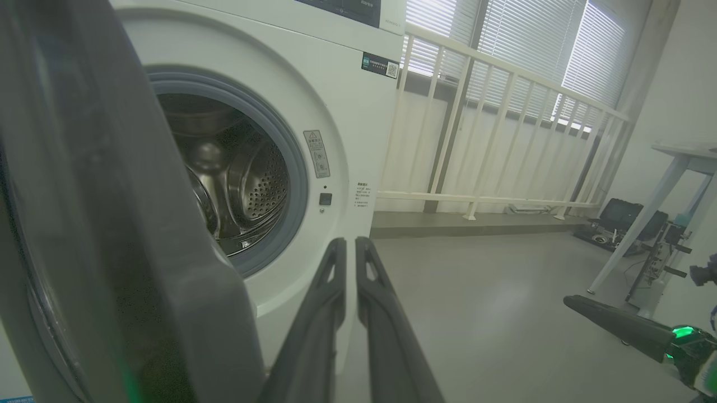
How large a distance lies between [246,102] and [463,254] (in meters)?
1.284

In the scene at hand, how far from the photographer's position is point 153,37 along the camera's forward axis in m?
0.309

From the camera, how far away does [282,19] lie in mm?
348

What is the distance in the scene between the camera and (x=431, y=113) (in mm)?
1452

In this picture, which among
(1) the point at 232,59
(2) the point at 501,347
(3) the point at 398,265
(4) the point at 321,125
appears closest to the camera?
(1) the point at 232,59

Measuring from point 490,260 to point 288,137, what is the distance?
128.5cm

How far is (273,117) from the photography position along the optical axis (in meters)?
0.392

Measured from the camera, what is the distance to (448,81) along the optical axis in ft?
4.539

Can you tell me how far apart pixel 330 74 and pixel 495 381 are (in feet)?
2.691

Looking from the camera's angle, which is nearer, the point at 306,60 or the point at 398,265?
the point at 306,60

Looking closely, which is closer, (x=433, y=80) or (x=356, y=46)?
(x=356, y=46)

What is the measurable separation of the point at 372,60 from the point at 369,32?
0.122 ft

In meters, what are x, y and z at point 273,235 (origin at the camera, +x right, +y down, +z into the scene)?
(-0.139, 0.072, 0.461)

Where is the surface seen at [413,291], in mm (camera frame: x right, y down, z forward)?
(204, 367, 1023)

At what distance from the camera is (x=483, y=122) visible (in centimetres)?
152.8

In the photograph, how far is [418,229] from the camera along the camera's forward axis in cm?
152.2

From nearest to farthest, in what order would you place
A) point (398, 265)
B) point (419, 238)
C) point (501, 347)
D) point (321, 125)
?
point (321, 125)
point (501, 347)
point (398, 265)
point (419, 238)

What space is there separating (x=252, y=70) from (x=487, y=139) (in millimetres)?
1502

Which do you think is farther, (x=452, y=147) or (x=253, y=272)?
(x=452, y=147)

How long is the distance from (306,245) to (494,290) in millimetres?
941

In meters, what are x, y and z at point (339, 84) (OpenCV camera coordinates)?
(-0.027, -0.155, 0.403)

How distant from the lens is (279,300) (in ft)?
1.607

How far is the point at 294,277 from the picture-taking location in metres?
0.497
